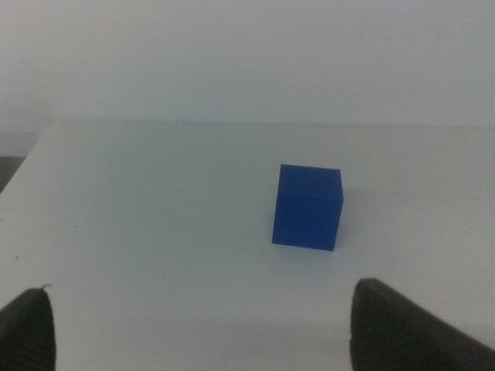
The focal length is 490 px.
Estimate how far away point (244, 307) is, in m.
0.348
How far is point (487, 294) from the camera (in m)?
0.358
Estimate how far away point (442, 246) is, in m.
0.406
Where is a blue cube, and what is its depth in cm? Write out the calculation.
Location: (310, 184)
Endpoints: (304, 246), (313, 167)
Apparent span = √((313 - 304)² + (246 - 167)²) = 80 px
Physical span ≈ 6.7 cm
Depth = focal length × physical span / apparent span = 490 × 6.7 / 80 = 41.0 cm
